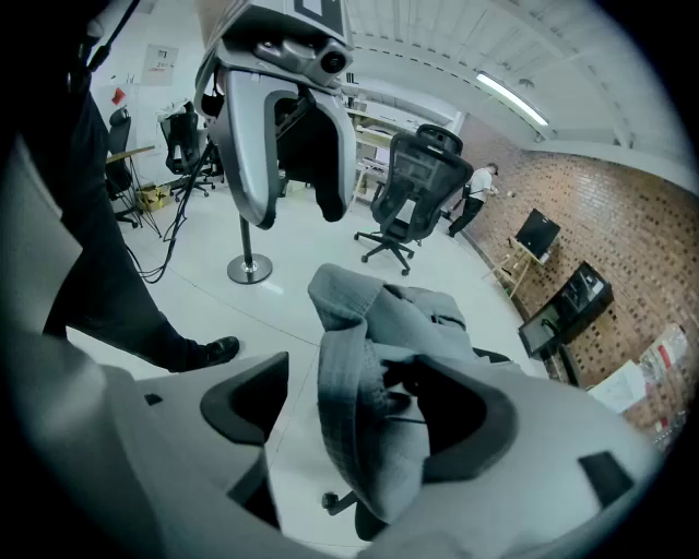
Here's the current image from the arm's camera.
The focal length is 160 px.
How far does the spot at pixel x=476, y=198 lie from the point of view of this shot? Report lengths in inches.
About 88.2 inches.
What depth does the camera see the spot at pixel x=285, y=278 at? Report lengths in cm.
About 102.7 centimetres.
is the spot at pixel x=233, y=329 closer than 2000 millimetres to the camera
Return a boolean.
True
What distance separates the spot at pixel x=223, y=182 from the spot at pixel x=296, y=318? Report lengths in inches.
About 109.1 inches.
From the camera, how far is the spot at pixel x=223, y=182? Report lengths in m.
About 2.093 metres.
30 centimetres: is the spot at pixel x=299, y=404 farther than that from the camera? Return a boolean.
True
